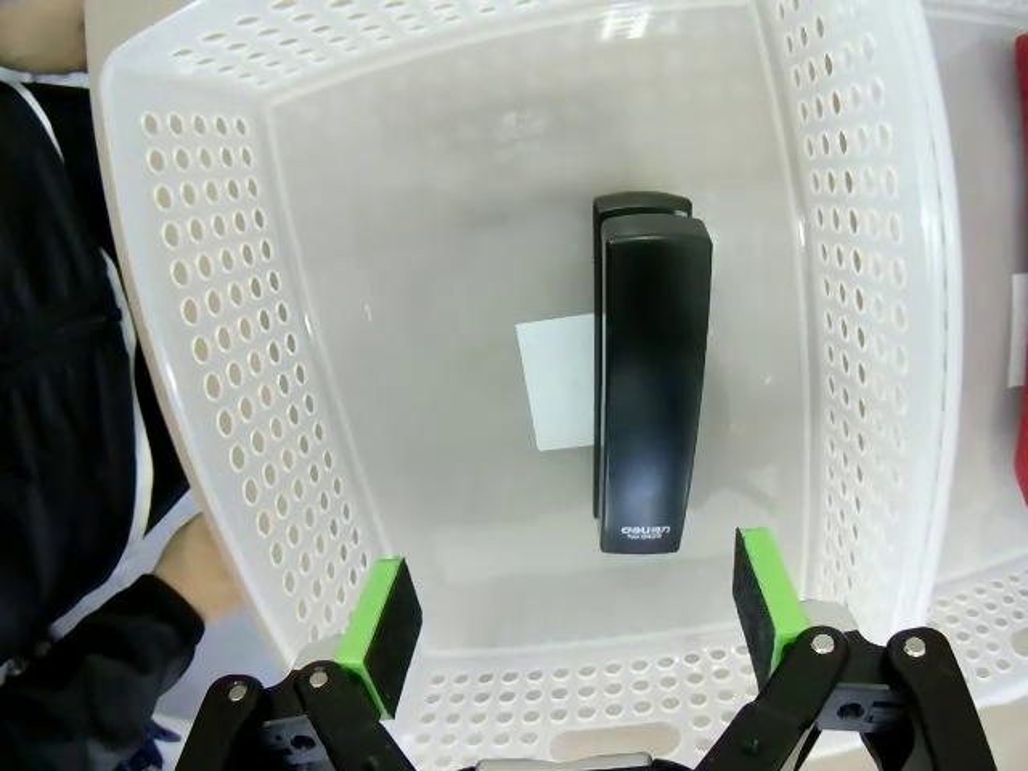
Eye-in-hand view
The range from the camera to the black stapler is 0.162 m.
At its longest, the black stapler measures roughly 0.119 m.
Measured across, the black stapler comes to 0.031 m.
